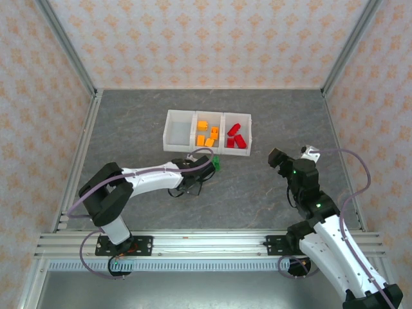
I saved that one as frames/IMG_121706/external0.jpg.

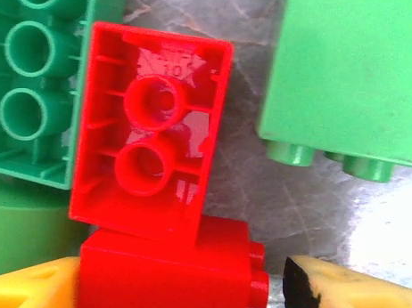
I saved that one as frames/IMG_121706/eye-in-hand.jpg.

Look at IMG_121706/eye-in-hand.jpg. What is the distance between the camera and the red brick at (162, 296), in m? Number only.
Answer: 0.076
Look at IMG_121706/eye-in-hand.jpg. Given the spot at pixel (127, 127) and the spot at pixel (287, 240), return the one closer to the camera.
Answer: spot at pixel (127, 127)
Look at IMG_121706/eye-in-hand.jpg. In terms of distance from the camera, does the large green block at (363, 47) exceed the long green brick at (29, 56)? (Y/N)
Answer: N.
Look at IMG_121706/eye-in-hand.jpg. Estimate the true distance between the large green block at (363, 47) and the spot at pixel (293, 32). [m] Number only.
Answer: 0.013
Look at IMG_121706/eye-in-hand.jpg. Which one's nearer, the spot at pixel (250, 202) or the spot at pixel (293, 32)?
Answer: spot at pixel (293, 32)
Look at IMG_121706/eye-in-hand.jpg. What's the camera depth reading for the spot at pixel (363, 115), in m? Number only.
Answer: 0.067
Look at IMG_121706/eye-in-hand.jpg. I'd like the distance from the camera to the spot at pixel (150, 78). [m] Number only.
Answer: 0.072
